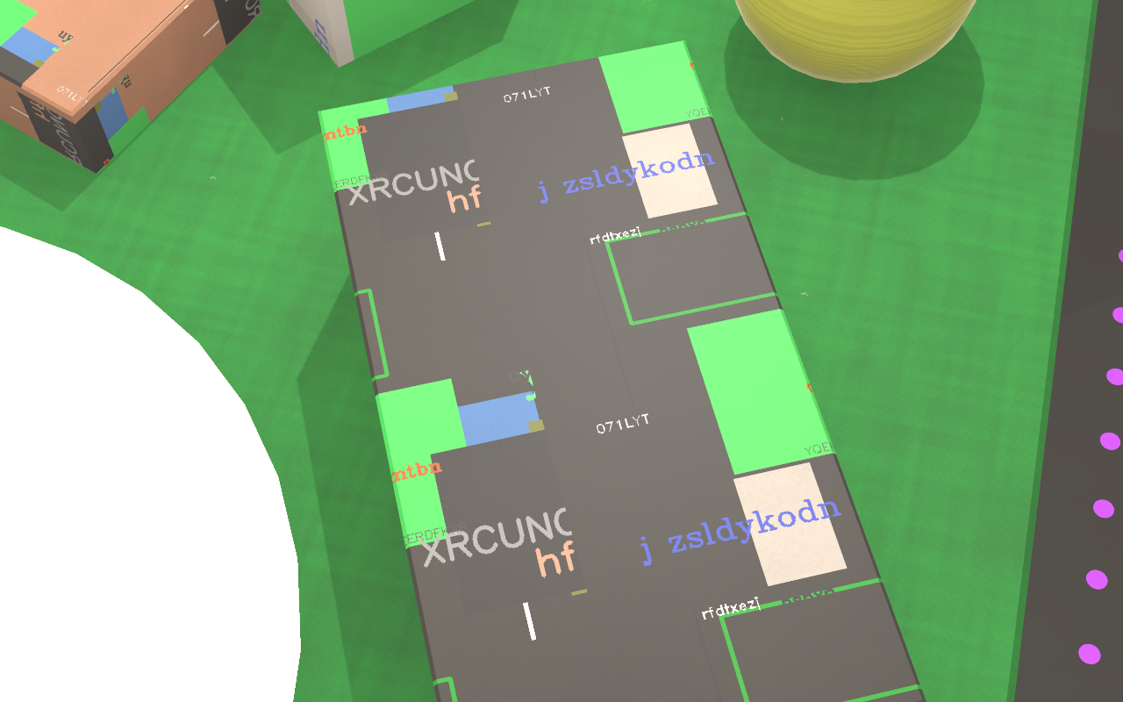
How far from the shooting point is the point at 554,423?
0.34 meters

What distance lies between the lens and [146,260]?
17.22 inches

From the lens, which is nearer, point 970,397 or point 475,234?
point 475,234

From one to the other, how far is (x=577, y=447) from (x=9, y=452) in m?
0.15

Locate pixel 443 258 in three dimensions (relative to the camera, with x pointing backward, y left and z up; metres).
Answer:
(-0.358, 0.025, 0.020)

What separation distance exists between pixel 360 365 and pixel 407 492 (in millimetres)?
95

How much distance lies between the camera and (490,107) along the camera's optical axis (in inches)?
14.98

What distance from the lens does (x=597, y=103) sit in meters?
0.38

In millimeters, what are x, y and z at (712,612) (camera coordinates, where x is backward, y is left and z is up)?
(-314, -29, -49)

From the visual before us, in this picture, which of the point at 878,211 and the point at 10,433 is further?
the point at 878,211

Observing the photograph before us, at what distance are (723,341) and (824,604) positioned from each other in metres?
0.06

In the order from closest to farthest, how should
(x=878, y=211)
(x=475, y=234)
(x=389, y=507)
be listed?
1. (x=475, y=234)
2. (x=389, y=507)
3. (x=878, y=211)

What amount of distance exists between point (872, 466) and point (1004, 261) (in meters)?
0.07

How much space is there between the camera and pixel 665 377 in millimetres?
341

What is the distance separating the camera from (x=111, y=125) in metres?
0.45

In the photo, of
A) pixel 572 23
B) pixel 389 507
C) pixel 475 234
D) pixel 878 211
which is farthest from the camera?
pixel 572 23

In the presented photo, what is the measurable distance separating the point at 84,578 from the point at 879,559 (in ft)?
0.60

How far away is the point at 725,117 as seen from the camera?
0.46 metres

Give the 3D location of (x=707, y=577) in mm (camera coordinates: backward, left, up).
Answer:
(-317, -28, -43)

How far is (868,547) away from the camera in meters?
0.32

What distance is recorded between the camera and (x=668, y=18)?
47.8 cm

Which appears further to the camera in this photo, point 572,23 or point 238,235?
point 572,23

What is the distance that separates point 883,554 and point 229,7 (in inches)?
9.28
